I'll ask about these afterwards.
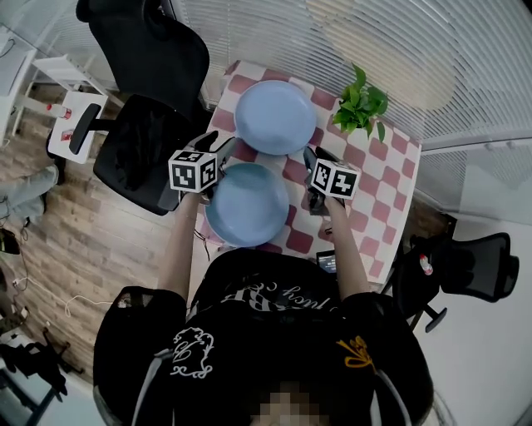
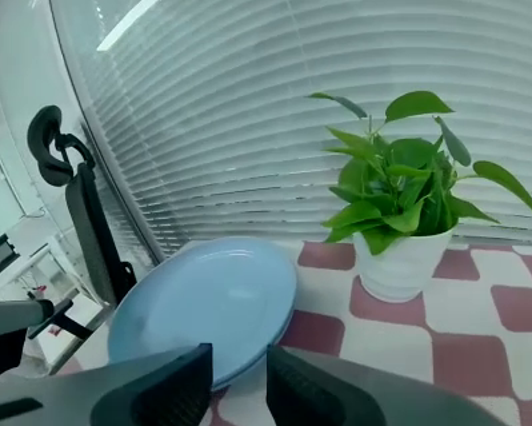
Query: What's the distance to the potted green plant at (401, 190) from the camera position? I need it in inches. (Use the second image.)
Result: 6.4in.
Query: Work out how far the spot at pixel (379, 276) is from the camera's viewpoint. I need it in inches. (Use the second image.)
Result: 7.3in.
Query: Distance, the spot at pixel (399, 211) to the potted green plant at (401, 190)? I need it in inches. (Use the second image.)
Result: 0.7in.
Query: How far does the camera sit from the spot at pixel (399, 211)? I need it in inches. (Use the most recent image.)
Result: 6.4in.
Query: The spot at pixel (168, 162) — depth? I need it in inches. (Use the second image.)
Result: 16.4in.
